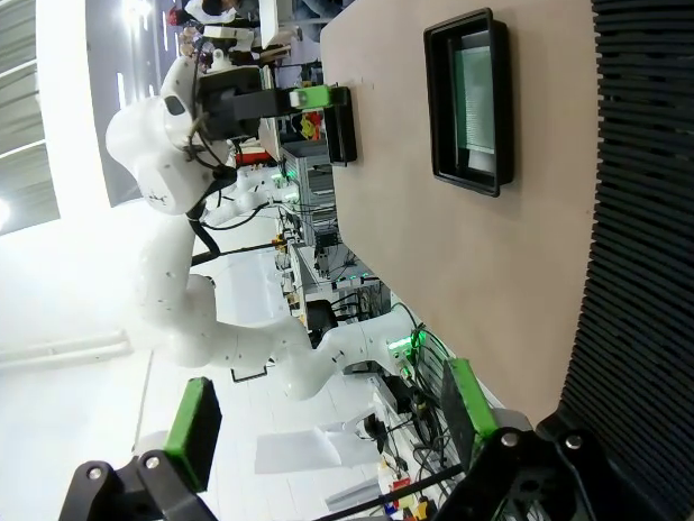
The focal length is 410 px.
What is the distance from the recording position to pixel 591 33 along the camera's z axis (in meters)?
0.245

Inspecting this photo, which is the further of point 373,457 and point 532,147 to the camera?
point 373,457

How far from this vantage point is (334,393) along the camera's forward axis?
3.554m

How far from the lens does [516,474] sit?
83 mm

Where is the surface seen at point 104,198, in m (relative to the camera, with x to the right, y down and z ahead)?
(-2.400, -0.630, 3.525)

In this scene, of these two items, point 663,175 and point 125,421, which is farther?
point 125,421

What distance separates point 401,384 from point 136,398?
3336 millimetres

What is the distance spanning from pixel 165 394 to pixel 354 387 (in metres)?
1.850

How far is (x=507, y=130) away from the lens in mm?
370

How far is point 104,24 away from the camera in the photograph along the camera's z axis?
3.277 metres

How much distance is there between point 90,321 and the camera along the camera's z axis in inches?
152.00

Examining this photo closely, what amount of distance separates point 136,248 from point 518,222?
413.0 centimetres

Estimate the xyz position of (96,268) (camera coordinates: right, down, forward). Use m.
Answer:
(-2.631, 0.076, 3.715)

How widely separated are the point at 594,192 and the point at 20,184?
4.608 m

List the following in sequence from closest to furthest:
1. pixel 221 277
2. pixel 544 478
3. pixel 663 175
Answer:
1. pixel 544 478
2. pixel 663 175
3. pixel 221 277

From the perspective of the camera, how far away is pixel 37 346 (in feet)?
12.135

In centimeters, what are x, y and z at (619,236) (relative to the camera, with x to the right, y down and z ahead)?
(20.0, -1.9, 25.3)

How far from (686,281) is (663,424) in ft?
0.367

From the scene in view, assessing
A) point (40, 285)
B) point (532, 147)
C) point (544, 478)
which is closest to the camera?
point (544, 478)

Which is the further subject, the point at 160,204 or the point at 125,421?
the point at 125,421

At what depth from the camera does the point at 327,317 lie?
11.331 ft

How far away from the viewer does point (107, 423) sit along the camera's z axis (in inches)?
124.10

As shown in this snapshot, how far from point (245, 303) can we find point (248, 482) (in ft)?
4.358
